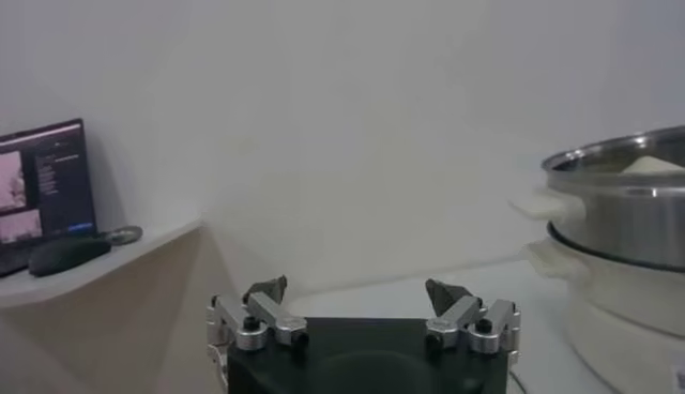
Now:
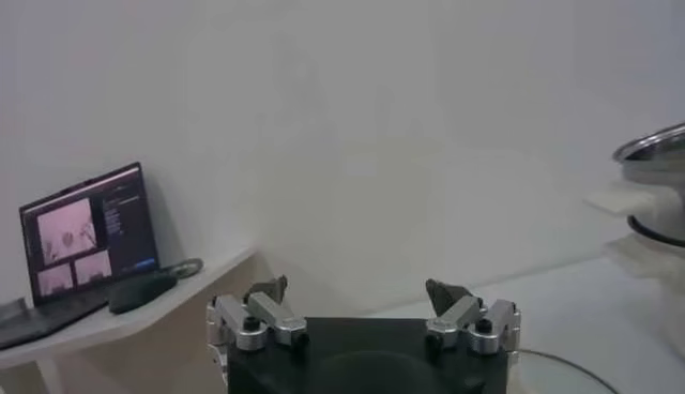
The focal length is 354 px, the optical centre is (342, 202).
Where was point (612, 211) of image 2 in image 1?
[529, 214]
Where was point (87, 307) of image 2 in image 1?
[6, 268]
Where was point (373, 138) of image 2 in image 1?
[330, 122]
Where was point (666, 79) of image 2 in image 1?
[601, 100]
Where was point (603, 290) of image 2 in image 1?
[524, 288]
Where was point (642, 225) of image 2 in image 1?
[556, 230]
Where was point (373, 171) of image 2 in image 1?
[327, 155]
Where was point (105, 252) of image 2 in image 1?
[35, 211]
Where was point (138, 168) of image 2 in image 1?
[80, 125]
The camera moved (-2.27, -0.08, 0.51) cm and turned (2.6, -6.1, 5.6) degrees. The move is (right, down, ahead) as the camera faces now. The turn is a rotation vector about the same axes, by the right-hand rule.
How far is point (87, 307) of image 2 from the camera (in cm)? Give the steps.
In image 1: (6, 268)
Lens distortion: small
Corrected for the turn = (6, 268) rotated by (-2.6, 6.1, -5.6) degrees = (76, 307)
Parallax in x = 76 - 87 = -11 px
Pixels from centre = 76 - 342 = -266 px
Depth = (focal length × move right - pixels from centre × move ahead) / parallax = (354 × (-2.27) - (-266) × 0.51) / (-11) = (-803.58 - (-135.66)) / (-11) = -667.92 / (-11) = 60.7 cm
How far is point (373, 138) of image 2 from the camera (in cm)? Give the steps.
In image 1: (330, 122)
Lens distortion: small
Corrected for the turn = (330, 122) rotated by (-2.6, 6.1, -5.6) degrees = (361, 138)
Parallax in x = 361 - 373 = -12 px
Pixels from centre = 361 - 342 = 19 px
Depth = (focal length × move right - pixels from centre × move ahead) / parallax = (354 × (-2.27) - 19 × 0.51) / (-12) = (-803.58 - 9.69) / (-12) = -813.27 / (-12) = 67.8 cm
